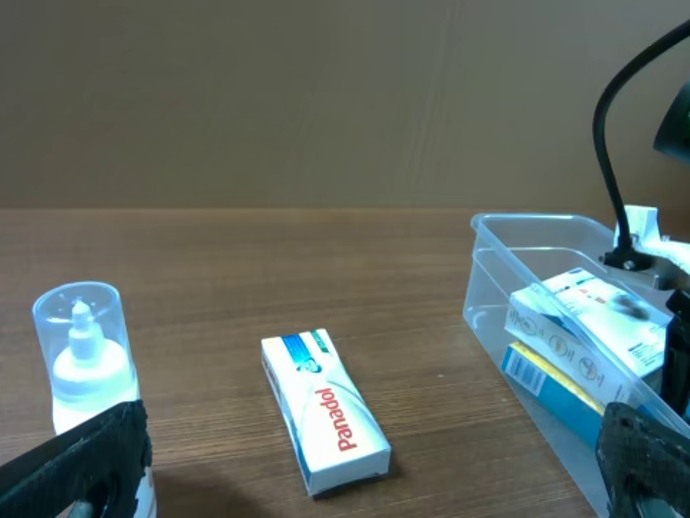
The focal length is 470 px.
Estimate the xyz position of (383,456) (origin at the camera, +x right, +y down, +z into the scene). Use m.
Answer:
(0.023, 0.116, 0.272)

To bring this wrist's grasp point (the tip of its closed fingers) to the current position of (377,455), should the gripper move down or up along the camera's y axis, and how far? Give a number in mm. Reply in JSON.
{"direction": "down", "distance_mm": 80}

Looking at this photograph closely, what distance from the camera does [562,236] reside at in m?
0.42

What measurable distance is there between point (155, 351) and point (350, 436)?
178 millimetres

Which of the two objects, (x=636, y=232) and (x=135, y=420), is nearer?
(x=135, y=420)

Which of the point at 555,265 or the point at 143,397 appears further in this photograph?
the point at 555,265

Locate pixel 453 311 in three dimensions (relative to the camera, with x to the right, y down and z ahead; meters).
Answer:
(0.105, 0.051, 0.445)

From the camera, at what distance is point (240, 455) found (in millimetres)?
292

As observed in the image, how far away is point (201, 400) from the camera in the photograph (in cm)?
32.9

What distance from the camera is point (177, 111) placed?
21.17 inches

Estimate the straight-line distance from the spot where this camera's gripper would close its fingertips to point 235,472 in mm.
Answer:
220

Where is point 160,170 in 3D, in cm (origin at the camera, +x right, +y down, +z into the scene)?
(-21.8, -10.5, 56.8)

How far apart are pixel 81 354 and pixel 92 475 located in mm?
128

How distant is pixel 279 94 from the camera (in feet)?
1.80

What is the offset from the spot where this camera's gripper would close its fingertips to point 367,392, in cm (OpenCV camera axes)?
(1.1, 6.5, 25.1)

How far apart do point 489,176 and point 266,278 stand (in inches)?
14.55

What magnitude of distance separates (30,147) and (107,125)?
0.08 m

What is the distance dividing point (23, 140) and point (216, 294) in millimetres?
291

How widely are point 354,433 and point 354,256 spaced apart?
271mm

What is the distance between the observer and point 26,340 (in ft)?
1.21

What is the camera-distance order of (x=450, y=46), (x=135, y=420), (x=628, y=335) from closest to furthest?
(x=135, y=420) < (x=628, y=335) < (x=450, y=46)

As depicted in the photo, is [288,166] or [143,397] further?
[288,166]

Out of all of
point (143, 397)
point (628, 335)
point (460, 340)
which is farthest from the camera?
point (460, 340)

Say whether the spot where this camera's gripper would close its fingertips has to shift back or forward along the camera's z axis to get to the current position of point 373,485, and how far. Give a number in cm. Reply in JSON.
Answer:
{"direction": "forward", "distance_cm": 18.4}

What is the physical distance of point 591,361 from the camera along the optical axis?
27.0 cm

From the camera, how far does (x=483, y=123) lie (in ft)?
2.02

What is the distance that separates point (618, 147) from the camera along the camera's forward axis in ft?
2.23
